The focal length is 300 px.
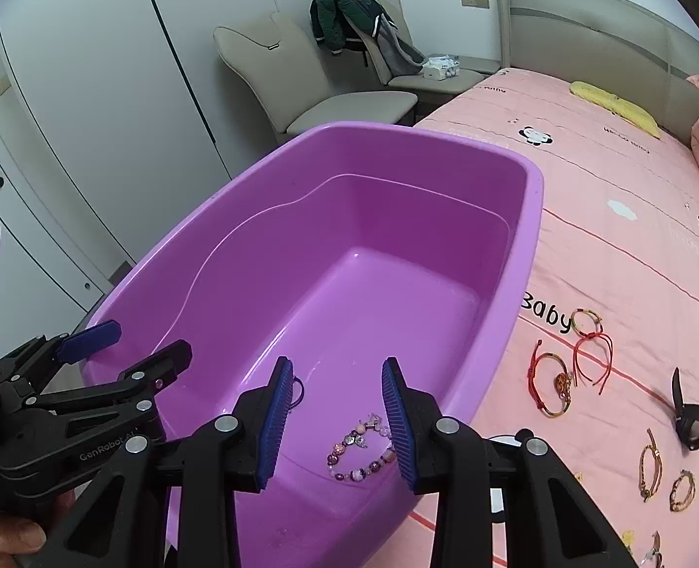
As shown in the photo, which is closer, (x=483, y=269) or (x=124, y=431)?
(x=124, y=431)

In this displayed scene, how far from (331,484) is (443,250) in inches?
11.07

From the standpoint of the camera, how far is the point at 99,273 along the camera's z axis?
120.8cm

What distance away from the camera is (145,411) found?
92 millimetres

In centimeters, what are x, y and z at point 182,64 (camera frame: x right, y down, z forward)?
(-55.6, -76.6, 70.9)

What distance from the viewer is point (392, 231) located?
1.223ft

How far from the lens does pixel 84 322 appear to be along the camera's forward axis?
1.19 meters

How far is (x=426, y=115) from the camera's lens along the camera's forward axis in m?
1.15

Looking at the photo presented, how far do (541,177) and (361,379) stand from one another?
0.26 m

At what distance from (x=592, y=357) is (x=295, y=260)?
0.38 m

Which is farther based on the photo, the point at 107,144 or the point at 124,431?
the point at 107,144

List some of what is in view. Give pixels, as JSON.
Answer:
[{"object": "pink bed", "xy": [630, 239]}, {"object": "black watch", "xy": [691, 418]}]

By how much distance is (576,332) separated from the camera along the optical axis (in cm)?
29.1

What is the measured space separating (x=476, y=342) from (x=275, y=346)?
0.892 ft

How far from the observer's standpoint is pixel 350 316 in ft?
1.19

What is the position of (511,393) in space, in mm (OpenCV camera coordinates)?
(170, 112, 268)

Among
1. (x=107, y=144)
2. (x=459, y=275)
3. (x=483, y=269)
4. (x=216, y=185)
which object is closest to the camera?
(x=483, y=269)

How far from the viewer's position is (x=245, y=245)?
11.24 inches
